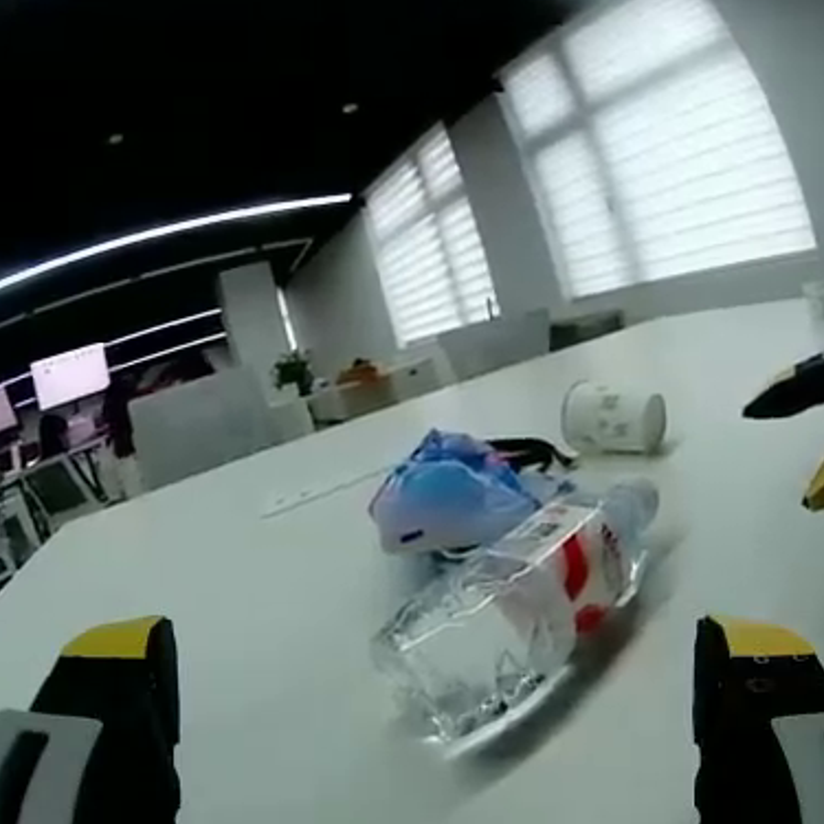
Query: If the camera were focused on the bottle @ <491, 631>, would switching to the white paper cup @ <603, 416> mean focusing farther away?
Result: yes
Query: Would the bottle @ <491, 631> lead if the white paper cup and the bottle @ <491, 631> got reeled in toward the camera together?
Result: yes
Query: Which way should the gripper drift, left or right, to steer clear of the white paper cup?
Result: left
